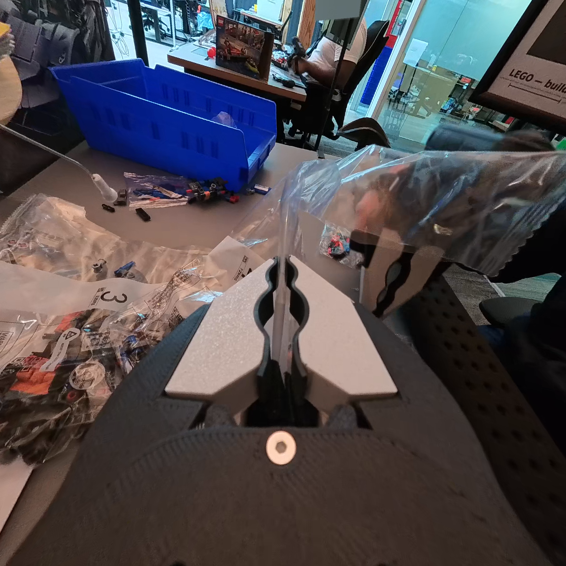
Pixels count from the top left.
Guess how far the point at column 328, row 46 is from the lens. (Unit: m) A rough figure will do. About 1.52 m
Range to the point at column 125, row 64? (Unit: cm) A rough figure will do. About 43 cm
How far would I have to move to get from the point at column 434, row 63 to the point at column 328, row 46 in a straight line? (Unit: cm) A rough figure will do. About 280 cm
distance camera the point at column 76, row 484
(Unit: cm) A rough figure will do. About 5 cm
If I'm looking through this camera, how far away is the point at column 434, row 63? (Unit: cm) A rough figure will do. About 319 cm
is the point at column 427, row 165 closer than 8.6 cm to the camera No
